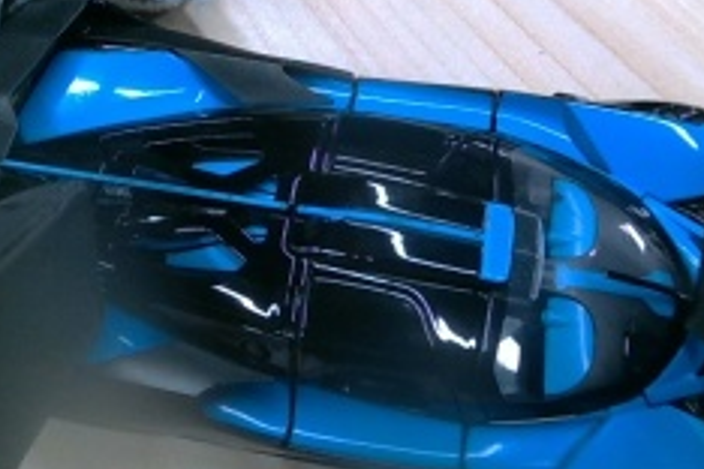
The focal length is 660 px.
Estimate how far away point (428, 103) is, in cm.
11.1
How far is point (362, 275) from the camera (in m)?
0.090
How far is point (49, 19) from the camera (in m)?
0.112
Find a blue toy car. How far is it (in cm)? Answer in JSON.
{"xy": [398, 254], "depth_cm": 9.0}
